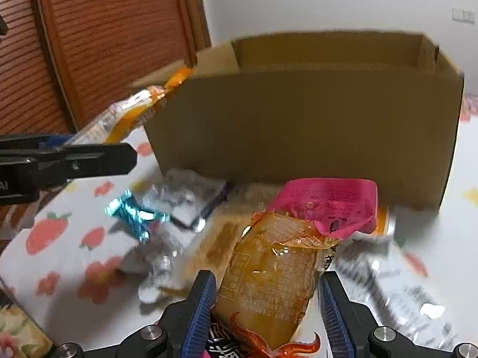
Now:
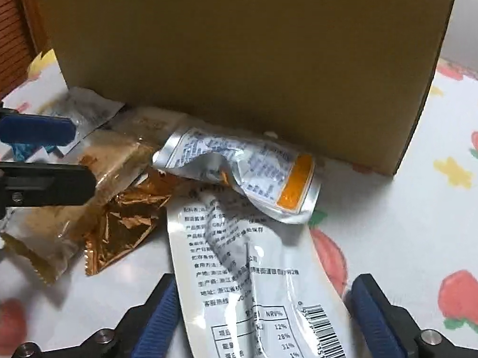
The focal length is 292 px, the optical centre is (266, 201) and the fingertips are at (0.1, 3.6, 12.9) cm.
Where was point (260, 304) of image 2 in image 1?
[385, 295]
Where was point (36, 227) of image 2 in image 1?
[190, 277]
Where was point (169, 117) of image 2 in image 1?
[275, 189]
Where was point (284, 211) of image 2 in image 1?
[377, 237]
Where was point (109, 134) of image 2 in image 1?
[234, 206]
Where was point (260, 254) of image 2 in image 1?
[376, 267]
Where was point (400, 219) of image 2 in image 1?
[449, 235]
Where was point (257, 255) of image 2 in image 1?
[375, 268]
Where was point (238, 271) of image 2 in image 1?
[366, 281]
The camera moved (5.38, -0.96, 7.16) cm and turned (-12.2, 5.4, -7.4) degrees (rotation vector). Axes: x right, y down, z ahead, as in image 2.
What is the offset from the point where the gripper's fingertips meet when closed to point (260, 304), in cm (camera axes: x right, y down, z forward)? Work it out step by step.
Same point in image 1: (385, 295)
Lens distortion: too large to triangulate
Depth by eye ~ 9.9 cm
Right of the camera = (x - centre x) * depth / focal length = (260 - 266) * 9.9 / 292 = -0.2 cm
Down from the camera = (y - centre y) * depth / focal length = (304 - 201) * 9.9 / 292 = 3.5 cm
From the fingertips = (right, down, depth) - fingertips = (-0.2, 3.5, 9.9) - (0.1, 3.6, 12.9) = (-0.3, -0.1, -3.0) cm
Between the fingers? maybe
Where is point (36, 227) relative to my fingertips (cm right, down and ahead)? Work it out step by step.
Same point in image 1: (190, 277)
Lens distortion: too large to triangulate
Depth by eye ~ 11.3 cm
Right of the camera ~ -11.6 cm
Down from the camera ~ 1.3 cm
From the fingertips = (right, down, depth) - fingertips = (-11.6, 1.3, 11.3) - (0.1, 3.6, 12.9) = (-11.7, -2.3, -1.6) cm
Between the fingers? no
